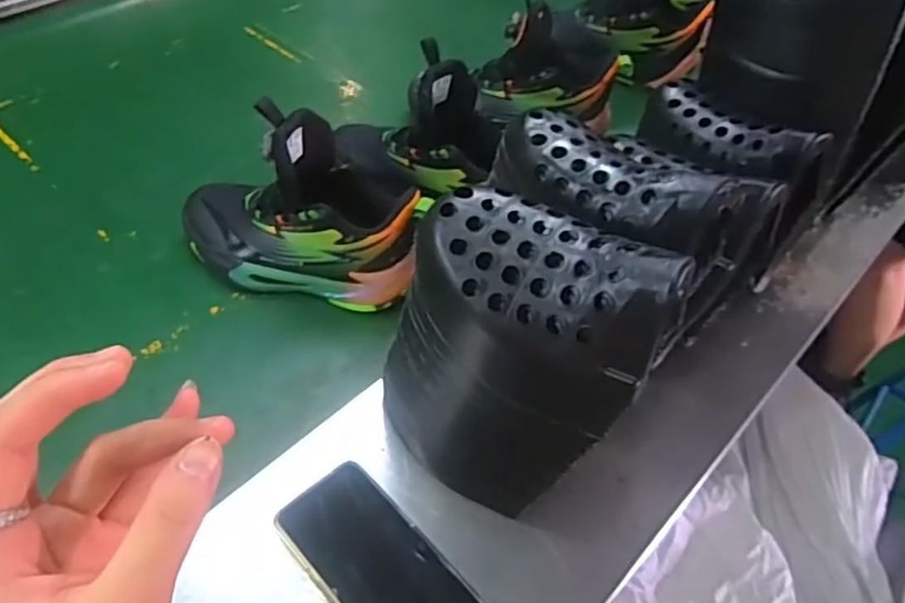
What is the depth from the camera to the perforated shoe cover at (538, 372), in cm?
43.2
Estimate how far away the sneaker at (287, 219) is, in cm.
60.7
